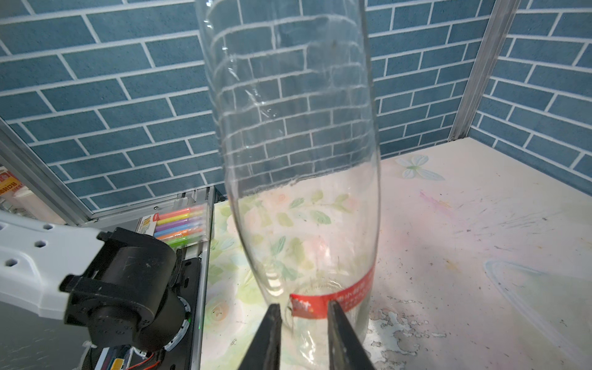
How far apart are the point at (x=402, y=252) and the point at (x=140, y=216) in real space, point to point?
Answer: About 54.8 centimetres.
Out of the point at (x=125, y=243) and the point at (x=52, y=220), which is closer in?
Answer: The point at (x=125, y=243).
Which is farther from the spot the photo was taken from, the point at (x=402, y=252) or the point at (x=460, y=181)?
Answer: The point at (x=460, y=181).
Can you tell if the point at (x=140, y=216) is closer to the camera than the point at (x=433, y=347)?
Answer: No.
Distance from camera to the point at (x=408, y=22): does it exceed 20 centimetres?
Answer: Yes.
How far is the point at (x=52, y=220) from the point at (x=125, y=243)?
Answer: About 42.7 centimetres.
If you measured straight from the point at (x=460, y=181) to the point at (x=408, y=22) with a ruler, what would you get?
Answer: About 34.4 centimetres.
